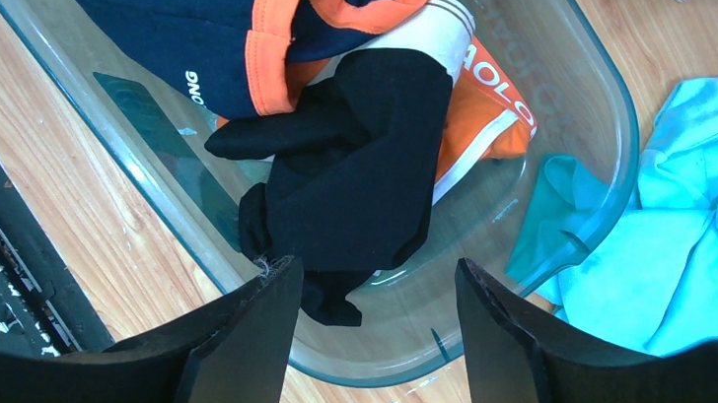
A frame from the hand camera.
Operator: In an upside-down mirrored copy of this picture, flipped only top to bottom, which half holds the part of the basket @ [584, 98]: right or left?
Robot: right
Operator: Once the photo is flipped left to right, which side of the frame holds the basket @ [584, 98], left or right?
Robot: left
